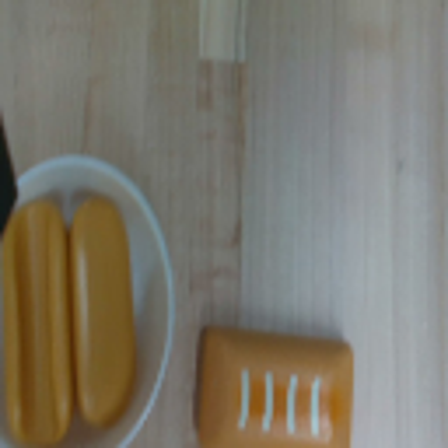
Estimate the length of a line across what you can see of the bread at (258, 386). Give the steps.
Actual size ~ 9.5 cm
Edges: (197, 386), (351, 386)
Apparent size = 351 - 197 = 154 px
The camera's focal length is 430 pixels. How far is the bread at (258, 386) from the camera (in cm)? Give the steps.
Depth = focal length * actual size / apparent size = 430 * 9.5 / 154 = 26.5 cm
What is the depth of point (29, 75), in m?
0.295
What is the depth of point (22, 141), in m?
0.290
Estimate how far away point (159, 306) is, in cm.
27.7
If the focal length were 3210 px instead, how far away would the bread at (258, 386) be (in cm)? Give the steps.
Depth = focal length * actual size / apparent size = 3210 * 9.5 / 154 = 198.0 cm
